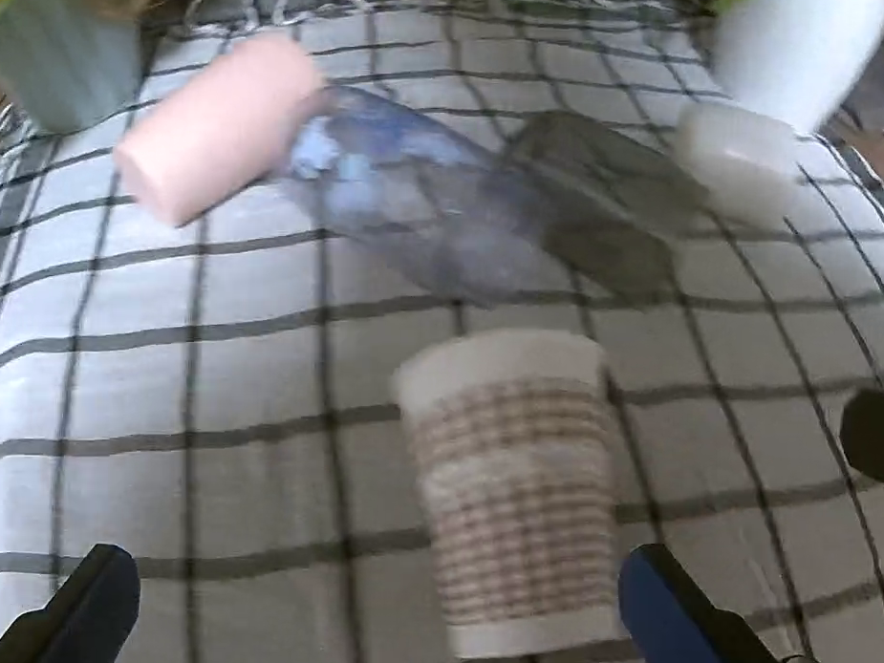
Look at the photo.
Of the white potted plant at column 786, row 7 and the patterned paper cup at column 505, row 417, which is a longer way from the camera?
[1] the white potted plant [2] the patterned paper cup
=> 1
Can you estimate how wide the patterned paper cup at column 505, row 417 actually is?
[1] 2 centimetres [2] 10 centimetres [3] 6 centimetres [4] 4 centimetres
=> 3
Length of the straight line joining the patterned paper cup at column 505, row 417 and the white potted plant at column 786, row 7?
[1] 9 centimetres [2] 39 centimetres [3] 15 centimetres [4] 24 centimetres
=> 2
